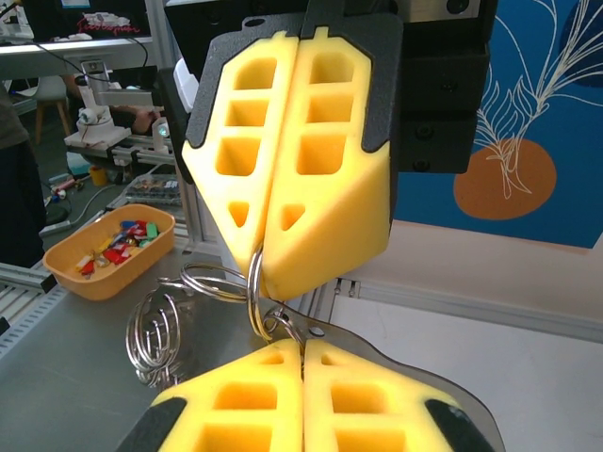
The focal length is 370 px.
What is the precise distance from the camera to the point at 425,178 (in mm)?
665

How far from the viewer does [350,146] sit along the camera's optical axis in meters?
0.079

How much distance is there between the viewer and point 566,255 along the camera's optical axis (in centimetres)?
69.3

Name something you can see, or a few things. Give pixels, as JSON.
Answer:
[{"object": "keyring", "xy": [252, 283]}]

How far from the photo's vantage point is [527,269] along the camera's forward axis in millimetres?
730

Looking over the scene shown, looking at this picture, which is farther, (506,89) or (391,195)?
(506,89)

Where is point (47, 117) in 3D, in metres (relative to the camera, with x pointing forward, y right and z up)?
(3.354, -2.306, 0.996)

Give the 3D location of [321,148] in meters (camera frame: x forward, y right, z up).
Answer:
(0.084, 0.005, 0.018)

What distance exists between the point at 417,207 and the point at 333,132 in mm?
657

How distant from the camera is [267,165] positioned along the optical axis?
8.2 cm

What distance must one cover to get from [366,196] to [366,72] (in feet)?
0.099

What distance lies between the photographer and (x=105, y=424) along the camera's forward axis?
1.699 feet

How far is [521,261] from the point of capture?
72.1 centimetres

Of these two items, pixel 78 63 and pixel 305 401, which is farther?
pixel 78 63

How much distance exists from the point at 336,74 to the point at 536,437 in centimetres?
63.6

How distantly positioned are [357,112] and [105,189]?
9.550 ft

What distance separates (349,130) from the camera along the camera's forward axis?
81mm

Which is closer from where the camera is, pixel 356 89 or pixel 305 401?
pixel 305 401
